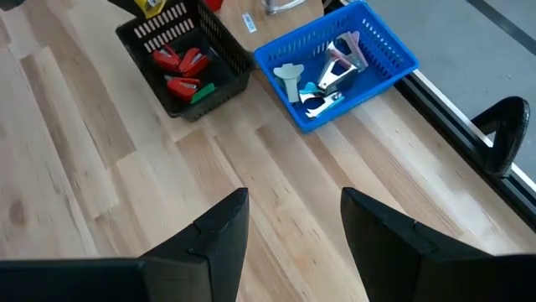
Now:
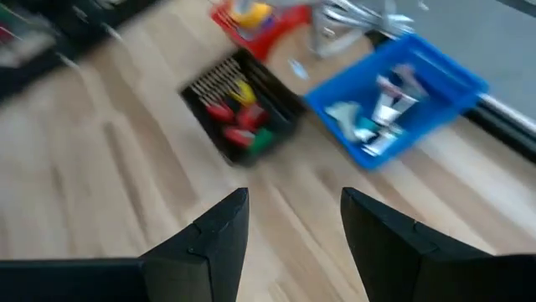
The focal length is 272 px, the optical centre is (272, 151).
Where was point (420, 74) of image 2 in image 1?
[363, 42]
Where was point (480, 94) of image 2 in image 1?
[412, 68]
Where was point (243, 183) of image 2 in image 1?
[183, 135]
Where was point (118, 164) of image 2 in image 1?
[41, 105]
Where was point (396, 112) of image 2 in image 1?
[337, 78]
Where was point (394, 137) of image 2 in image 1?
[333, 102]
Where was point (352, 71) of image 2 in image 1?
[300, 31]
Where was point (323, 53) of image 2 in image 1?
[274, 7]
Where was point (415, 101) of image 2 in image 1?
[356, 68]
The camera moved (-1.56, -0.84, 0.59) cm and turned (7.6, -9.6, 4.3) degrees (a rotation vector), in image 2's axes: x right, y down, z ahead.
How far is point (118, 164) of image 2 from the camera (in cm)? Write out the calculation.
Match in image 1: (41, 105)
Lens distortion: small
With the camera's turn undone = (41, 105) rotated by (-7.6, 9.6, -4.3) degrees = (111, 158)
Disparity in x = 111 - 118 = -7 px, too small to triangulate
Depth ≈ 41.4 cm
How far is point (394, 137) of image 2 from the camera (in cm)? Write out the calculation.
Match in image 1: (333, 102)
Lens distortion: small
With the camera's turn undone = (333, 102) rotated by (-7.6, 9.6, -4.3) degrees = (379, 131)
Disparity in x = 379 - 394 = -15 px
Pixels from centre = 379 - 272 = 107 px
Depth = (focal length · move right - pixels from centre · move ahead) / disparity = (272 · (-1.56) - 107 · 0.59) / (-15) = (-424.32 - 63.13) / (-15) = -487.45 / (-15) = 32.5 cm
